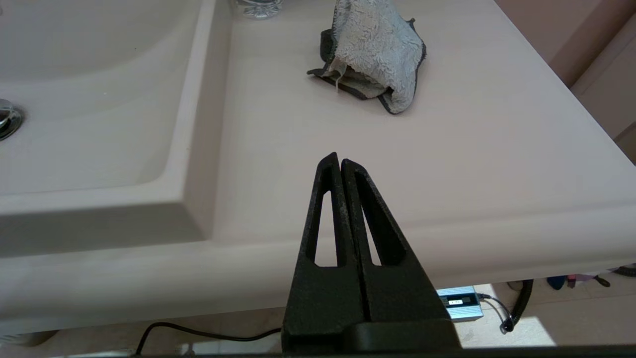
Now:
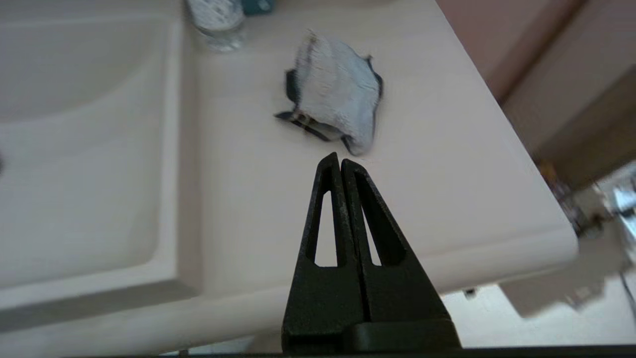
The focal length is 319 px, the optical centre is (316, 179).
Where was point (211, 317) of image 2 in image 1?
[217, 267]
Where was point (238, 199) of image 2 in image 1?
[261, 149]
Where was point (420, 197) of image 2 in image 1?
[469, 161]
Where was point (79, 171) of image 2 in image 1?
[102, 123]
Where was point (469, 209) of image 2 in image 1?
[529, 177]
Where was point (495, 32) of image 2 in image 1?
[546, 29]
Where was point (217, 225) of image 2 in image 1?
[235, 173]
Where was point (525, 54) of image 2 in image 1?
[579, 57]
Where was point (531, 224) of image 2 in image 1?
[611, 200]
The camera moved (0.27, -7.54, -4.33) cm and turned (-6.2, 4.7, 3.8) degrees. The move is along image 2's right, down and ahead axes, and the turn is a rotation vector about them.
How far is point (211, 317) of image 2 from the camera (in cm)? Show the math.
In image 1: (217, 267)
Lens distortion: small
Without the rotation = (217, 267) rotated by (6.2, -4.7, -3.8) degrees = (195, 240)
Disparity in y = 240 - 317 = -77 px
Pixels from centre = 240 - 179 = 61 px
Depth = (focal length * move down - pixels from centre * move ahead) / disparity = (319 * (-7.54) - 61 * (-4.33)) / (-77) = (-2405.26 - (-264.13)) / (-77) = -2141.13 / (-77) = 27.8 cm
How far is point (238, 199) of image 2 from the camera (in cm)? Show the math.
In image 1: (261, 149)
Lens distortion: small
Without the rotation = (261, 149) rotated by (6.2, -4.7, -3.8) degrees = (229, 118)
Disparity in y = 118 - 199 = -81 px
Pixels from centre = 118 - 179 = -61 px
Depth = (focal length * move down - pixels from centre * move ahead) / disparity = (319 * (-7.54) - (-61) * (-4.33)) / (-81) = (-2405.26 - 264.13) / (-81) = -2669.39 / (-81) = 33.0 cm
